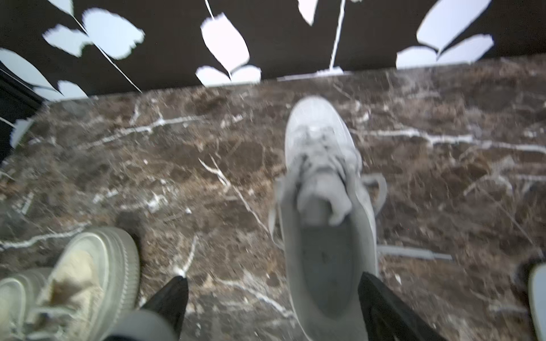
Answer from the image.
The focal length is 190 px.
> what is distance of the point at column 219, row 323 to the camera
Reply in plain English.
The distance between the lens and the point at column 219, row 323 is 22.9 centimeters.
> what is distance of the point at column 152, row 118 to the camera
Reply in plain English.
The distance between the lens and the point at column 152, row 118 is 39.3 centimeters.
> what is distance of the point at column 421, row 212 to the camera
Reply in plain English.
The distance between the lens and the point at column 421, row 212 is 24.4 centimeters.
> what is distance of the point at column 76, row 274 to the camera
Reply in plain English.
The distance between the lens and the point at column 76, row 274 is 23.0 centimeters.
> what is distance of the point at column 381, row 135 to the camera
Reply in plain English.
The distance between the lens and the point at column 381, row 135 is 29.6 centimeters.
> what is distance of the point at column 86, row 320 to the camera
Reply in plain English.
The distance between the lens and the point at column 86, row 320 is 21.0 centimeters.
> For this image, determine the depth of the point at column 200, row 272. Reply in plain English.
From the viewpoint of this photo, the point at column 200, row 272 is 25.6 centimeters away.
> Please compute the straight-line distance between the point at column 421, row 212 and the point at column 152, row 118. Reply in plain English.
The vector from the point at column 421, row 212 to the point at column 152, row 118 has a length of 48.4 centimeters.
